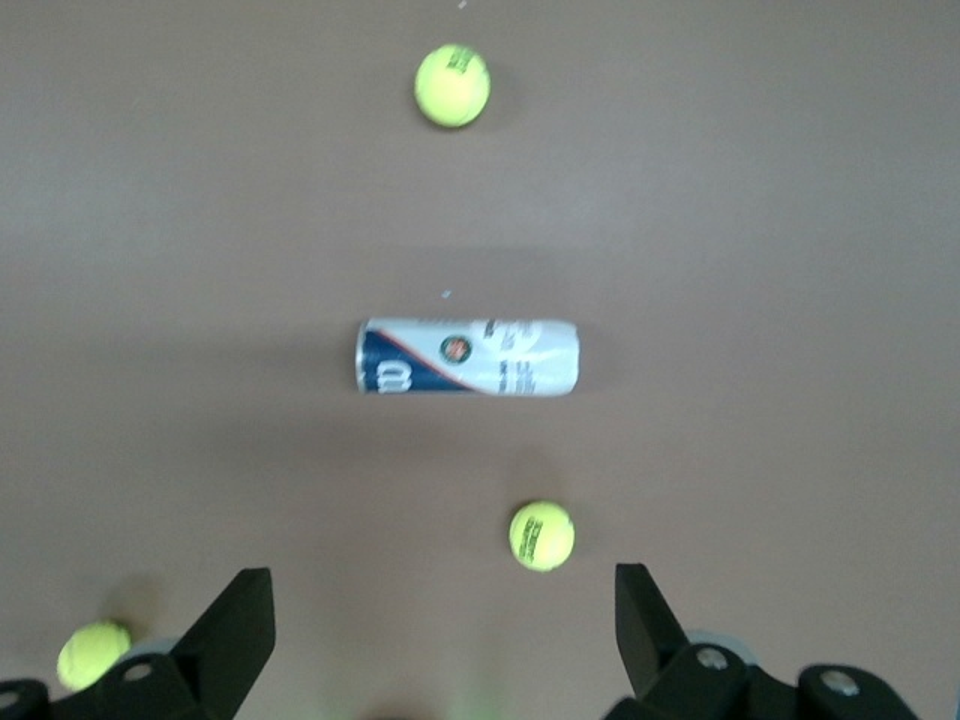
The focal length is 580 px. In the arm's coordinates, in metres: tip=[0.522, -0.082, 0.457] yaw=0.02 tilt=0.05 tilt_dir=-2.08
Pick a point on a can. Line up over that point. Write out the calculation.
Can: pixel (495, 356)
Where the gripper would land: (477, 360)
Gap right in the image ≈ 0.017 m
Gap up in the image ≈ 0.004 m
Image right, in the arm's axes = (cos(yaw), sin(yaw)) = (cos(0.02), sin(0.02)) = (1.000, 0.020)
Image up, in the arm's axes = (-sin(yaw), cos(yaw)) = (-0.020, 1.000)
Move = gap right × image right + gap up × image up = 0.017 × (1.000, 0.020) + 0.004 × (-0.020, 1.000) = (0.017, 0.004) m
Target = tip + move = (0.522, -0.082) + (0.017, 0.004) = (0.539, -0.078) m
Length of the move = √(0.017² + 0.004²) = 0.017 m
Lined up before the move (within 0.02 m)? 0.017 < 0.02, so yes
